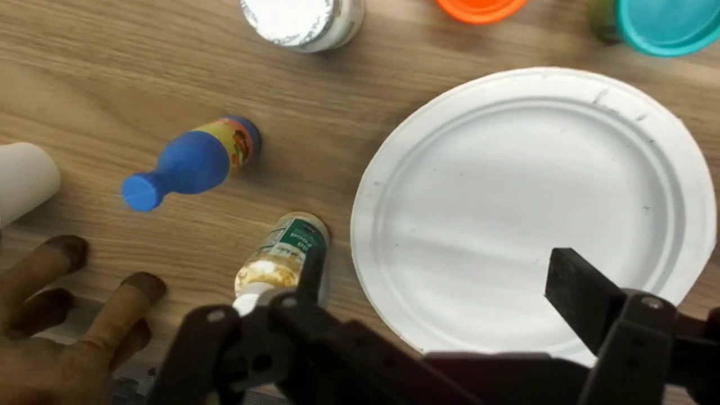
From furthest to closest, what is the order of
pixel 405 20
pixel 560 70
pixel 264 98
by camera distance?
pixel 264 98
pixel 405 20
pixel 560 70

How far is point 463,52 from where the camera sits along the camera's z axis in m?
0.24

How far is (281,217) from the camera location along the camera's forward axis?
0.30 meters

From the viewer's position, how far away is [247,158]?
0.869ft

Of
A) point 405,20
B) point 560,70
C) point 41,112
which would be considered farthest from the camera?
point 41,112

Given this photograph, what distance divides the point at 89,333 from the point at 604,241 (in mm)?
354

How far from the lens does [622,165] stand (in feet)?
0.82

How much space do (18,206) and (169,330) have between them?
0.15 m

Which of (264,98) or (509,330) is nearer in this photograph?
(264,98)

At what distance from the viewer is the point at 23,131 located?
29.9cm

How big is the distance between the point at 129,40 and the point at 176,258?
16.0 cm

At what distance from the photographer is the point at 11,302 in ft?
0.89

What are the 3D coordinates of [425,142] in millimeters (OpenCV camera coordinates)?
(39, -38, 252)

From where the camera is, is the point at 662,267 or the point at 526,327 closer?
the point at 662,267

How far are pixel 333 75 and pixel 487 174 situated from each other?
4.55 inches

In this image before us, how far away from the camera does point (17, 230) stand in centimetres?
33.5

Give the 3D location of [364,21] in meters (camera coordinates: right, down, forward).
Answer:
(0.001, -0.109, 0.244)

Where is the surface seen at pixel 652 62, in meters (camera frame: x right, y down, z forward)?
(0.164, -0.081, 0.233)

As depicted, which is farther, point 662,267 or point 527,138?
point 662,267

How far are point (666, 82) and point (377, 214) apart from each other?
184 mm

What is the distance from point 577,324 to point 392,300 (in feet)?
0.54

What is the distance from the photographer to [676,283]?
27.2 centimetres

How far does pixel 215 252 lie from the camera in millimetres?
319
